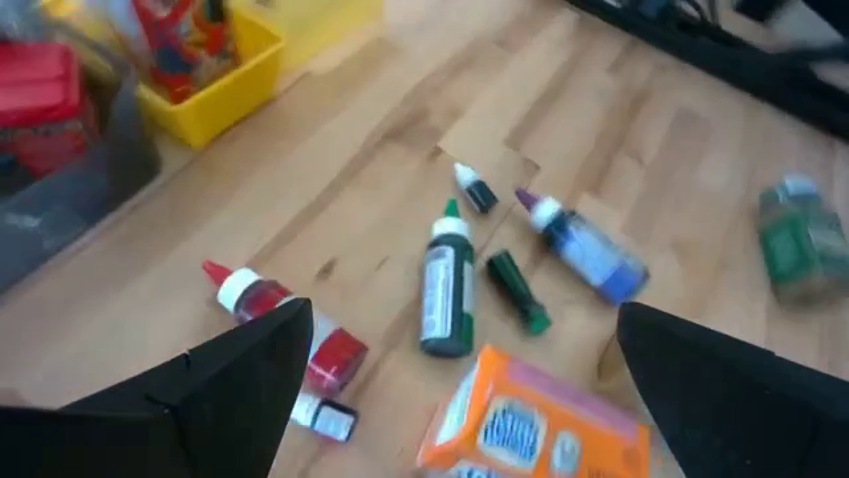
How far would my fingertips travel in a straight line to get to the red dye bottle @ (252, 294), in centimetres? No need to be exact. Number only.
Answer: 19
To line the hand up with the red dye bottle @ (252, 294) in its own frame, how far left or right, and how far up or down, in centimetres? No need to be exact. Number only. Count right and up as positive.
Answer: [-12, -6]
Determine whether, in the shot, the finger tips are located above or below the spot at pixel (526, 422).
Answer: above
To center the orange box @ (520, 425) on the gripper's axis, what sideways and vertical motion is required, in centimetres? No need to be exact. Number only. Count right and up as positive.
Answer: [2, -6]
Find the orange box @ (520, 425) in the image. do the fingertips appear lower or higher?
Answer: higher
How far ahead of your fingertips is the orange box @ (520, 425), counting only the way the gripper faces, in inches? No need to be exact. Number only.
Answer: 1
